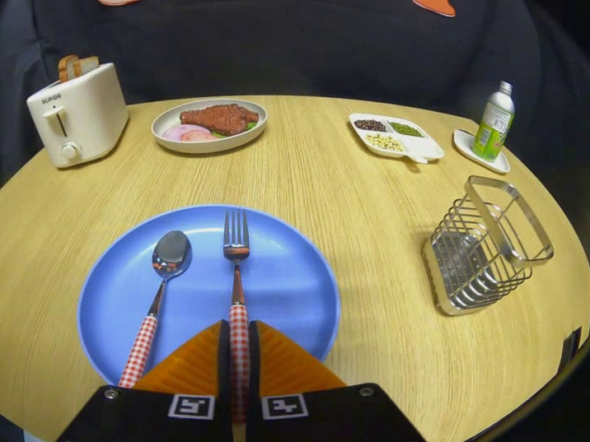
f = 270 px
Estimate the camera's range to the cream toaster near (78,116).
27.2 centimetres
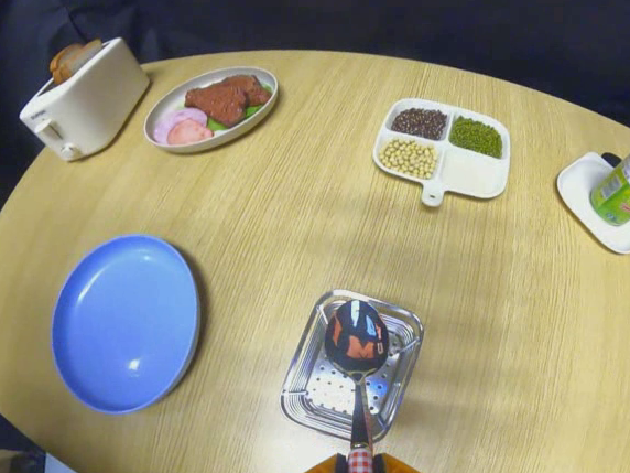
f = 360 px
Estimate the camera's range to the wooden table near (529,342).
27.4 centimetres
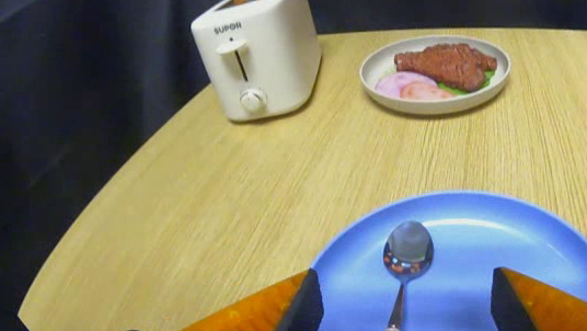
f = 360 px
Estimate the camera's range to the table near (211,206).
37.6 centimetres
